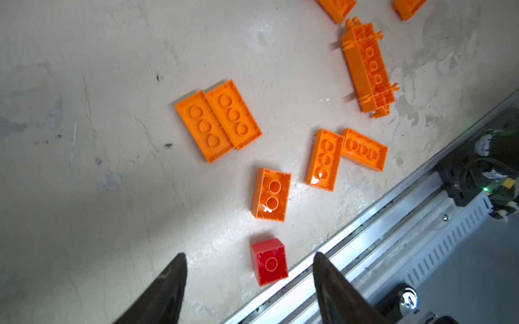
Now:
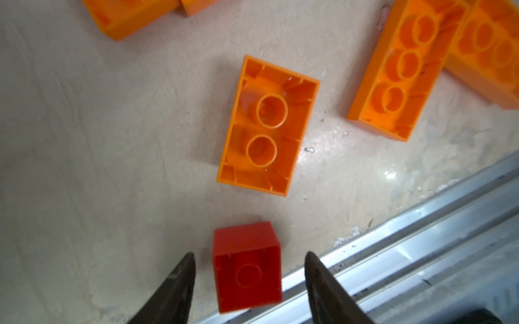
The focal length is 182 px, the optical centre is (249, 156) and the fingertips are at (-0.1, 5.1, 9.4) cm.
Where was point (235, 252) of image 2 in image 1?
[265, 251]
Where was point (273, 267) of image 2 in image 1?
[282, 259]
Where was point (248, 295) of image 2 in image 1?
[272, 274]
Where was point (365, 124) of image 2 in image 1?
[313, 186]
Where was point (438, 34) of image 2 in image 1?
[335, 146]
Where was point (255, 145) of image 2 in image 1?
[269, 201]
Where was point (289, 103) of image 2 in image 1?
[281, 182]
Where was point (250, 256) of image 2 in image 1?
[271, 253]
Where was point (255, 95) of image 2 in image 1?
[268, 181]
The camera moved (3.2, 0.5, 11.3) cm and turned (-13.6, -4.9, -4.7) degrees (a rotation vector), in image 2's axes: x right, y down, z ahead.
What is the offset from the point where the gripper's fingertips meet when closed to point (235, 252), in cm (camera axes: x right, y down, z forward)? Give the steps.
Match in image 1: (265, 251)
Lens distortion: small
Without the rotation = (265, 251) rotated by (13.6, 4.9, 4.7) degrees = (273, 203)
Parallax in y = 203 - 252 = -49 px
Pixels from centre = 203 - 156 = 47 px
Depth = (focal length × move down - pixels from centre × move ahead) / parallax = (182 × 0.5 - 47 × 11.3) / (-49) = (91 - 531.1) / (-49) = -440.1 / (-49) = 9.0 cm
Right of the camera ≈ -0.7 cm
Down from the camera ≈ 4.5 cm
Offset = (right, down, depth) - fingertips = (-0.7, 4.5, 9.0) - (-0.1, 5.1, 9.4) = (-0.6, -0.6, -0.4) cm
Would closing now pinch that exact spot? yes
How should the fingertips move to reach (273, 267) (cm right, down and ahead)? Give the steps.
Match in image 1: (282, 259)
Lens distortion: small
Without the rotation = (282, 259) rotated by (13.6, 4.9, 4.7) degrees = (288, 212)
Parallax in y = 212 - 267 = -55 px
Pixels from centre = 212 - 156 = 56 px
Depth = (focal length × move down - pixels from centre × move ahead) / parallax = (182 × 0.5 - 56 × 11.3) / (-55) = (91 - 632.8) / (-55) = -541.8 / (-55) = 9.9 cm
Right of the camera ≈ 1.3 cm
Down from the camera ≈ 5.7 cm
Offset = (right, down, depth) - fingertips = (1.3, 5.7, 9.9) - (-0.1, 5.1, 9.4) = (1.4, 0.6, 0.5) cm
Would closing now pinch that exact spot? yes
